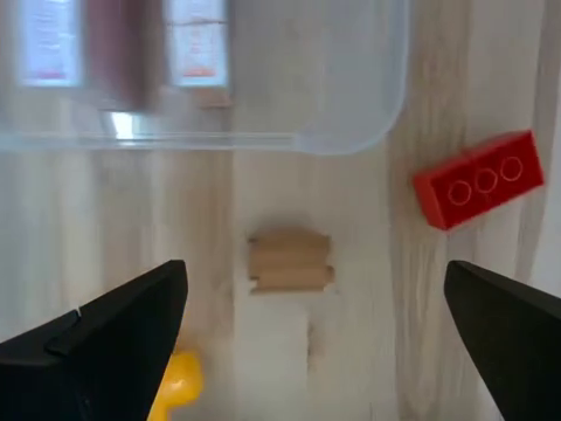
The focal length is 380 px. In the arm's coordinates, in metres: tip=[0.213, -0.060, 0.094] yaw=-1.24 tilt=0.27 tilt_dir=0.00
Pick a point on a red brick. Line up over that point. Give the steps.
Red brick: pixel (480, 179)
Where the gripper would land: (287, 230)
Offset right in the picture ≈ 0.105 m
Offset up in the picture ≈ 0.029 m
Picture right, in the arm's axes = (cos(yaw), sin(yaw)) = (cos(-1.24), sin(-1.24)) = (0.325, -0.946)
Picture up, in the arm's axes = (-sin(yaw), cos(yaw)) = (0.946, 0.325)
Move = offset right × picture right + offset up × picture up = 0.105 × (0.325, -0.946) + 0.029 × (0.946, 0.325) = (0.062, -0.090) m
Target = tip + move = (0.213, -0.060) + (0.062, -0.090) = (0.275, -0.150) m
Length of the move = √(0.062² + (-0.090)²) = 0.109 m
Lined up before the move (within 0.02 m)? 0.109 ≥ 0.02, so no
